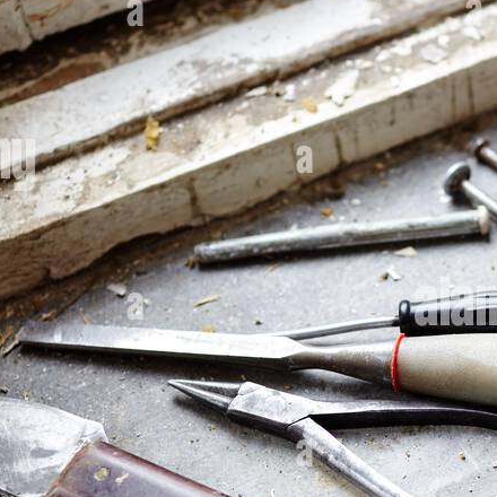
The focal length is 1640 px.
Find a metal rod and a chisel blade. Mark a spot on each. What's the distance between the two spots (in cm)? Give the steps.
Metal rod: pixel (345, 235), depth ≈ 62.8 cm
Chisel blade: pixel (165, 341), depth ≈ 58.8 cm
Offset across the image ≈ 7.4 cm
Depth offset = 62.8 - 58.8 = 4.0 cm
Total distance = √(offset across the image² + depth offset²) = √(7.4² + 4.0²) = 8.4 cm
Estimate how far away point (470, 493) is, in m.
0.562
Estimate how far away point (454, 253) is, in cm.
63.3
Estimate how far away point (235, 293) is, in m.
0.621
